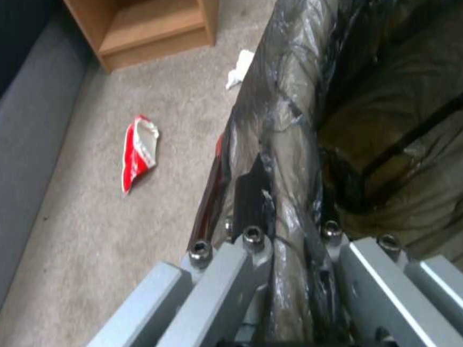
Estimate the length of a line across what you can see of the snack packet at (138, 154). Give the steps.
Real span: about 8.3 cm
Opposite edges: (123, 153), (156, 156)
Apparent span = sqrt((156 - 123)^2 + (156 - 153)^2) = 33 px
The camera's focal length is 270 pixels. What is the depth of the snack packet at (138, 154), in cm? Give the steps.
Depth = focal length * real span / apparent span = 270 * 8.3 / 33 = 67.9 cm
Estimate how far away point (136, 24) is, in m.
0.897
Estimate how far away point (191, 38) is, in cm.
85.3
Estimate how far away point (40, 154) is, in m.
0.718
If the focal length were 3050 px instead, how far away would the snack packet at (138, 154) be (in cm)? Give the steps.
Depth = focal length * real span / apparent span = 3050 * 8.3 / 33 = 767.1 cm
